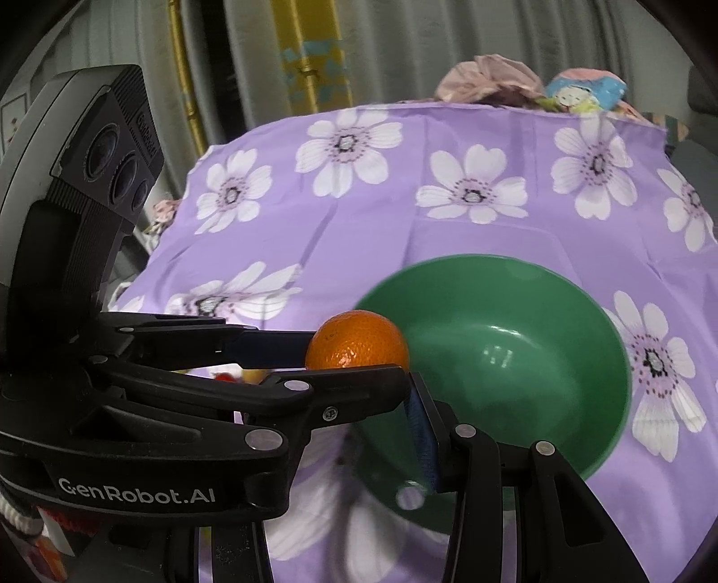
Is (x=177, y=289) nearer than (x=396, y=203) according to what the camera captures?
Yes

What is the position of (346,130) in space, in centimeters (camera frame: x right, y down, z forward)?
(-2.5, -40.8, 54.4)

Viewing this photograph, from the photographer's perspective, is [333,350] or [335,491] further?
[335,491]

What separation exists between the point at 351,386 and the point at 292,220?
0.524m

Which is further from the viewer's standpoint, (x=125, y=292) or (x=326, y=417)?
(x=125, y=292)

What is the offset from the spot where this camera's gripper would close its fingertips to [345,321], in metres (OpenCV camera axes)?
(-0.006, -0.031, -0.012)

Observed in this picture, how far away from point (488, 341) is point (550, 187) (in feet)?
1.548

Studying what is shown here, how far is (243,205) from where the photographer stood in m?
0.633

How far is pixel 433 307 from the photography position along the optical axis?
25.1 cm

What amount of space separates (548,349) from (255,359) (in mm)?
239

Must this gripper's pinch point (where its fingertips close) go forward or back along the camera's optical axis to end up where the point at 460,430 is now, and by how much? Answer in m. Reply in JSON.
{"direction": "back", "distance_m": 0.055}

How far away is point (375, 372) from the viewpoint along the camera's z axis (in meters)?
0.091

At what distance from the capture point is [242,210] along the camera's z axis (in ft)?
2.070

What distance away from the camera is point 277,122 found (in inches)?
23.30

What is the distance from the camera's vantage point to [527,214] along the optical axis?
44.6cm

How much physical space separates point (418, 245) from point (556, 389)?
0.273m

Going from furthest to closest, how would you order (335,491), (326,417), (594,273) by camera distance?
(594,273)
(335,491)
(326,417)

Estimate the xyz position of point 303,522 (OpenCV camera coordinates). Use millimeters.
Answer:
(-34, 135, 133)

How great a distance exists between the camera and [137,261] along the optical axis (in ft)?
3.858

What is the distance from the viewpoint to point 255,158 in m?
0.603

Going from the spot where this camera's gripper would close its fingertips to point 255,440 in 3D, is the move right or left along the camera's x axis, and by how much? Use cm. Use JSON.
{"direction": "left", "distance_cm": 1.9}

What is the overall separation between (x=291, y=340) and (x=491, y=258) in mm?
191

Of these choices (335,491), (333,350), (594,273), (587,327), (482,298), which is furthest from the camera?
(594,273)

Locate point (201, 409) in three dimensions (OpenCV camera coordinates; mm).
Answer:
(-37, 24, 55)

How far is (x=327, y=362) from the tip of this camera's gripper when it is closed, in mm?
29

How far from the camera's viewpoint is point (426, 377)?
9.06 inches

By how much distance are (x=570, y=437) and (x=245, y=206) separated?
2.457 feet
